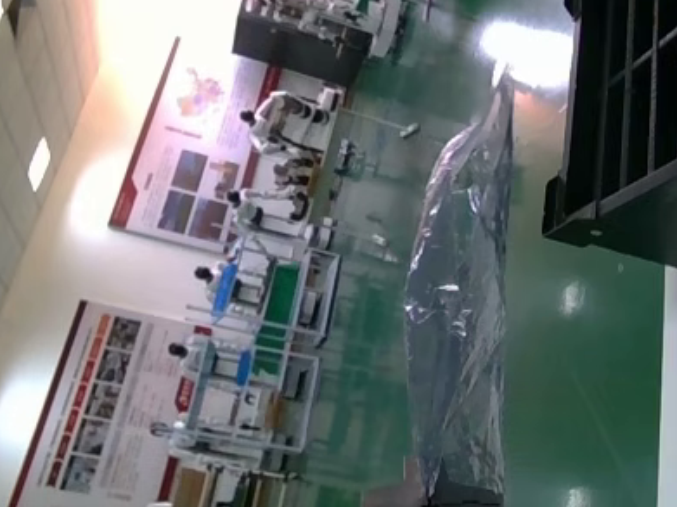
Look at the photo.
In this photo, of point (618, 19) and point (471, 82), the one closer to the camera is point (618, 19).
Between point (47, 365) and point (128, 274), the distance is 1.31 m.
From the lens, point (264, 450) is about 6.92 m away.
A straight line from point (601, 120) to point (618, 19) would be 0.11 m long.
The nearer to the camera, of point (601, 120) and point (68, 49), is point (601, 120).
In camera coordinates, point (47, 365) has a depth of 7.80 m.
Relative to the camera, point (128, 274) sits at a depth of 8.22 m.
